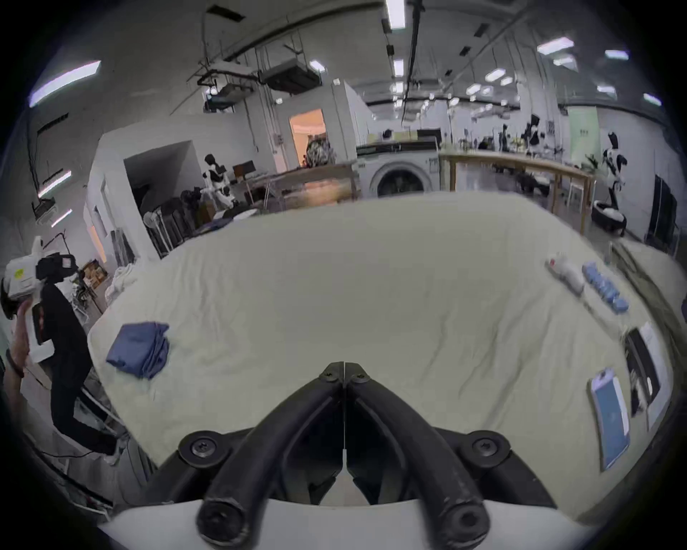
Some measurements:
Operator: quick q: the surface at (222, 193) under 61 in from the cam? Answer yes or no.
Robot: no
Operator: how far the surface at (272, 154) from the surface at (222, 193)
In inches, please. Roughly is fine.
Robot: 111 in
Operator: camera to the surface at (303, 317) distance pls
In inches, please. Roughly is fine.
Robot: 15 in
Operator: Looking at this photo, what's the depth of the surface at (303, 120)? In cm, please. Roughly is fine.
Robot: 523 cm
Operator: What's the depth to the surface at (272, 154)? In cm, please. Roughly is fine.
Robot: 531 cm
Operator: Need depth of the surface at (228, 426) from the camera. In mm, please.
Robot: 206 mm
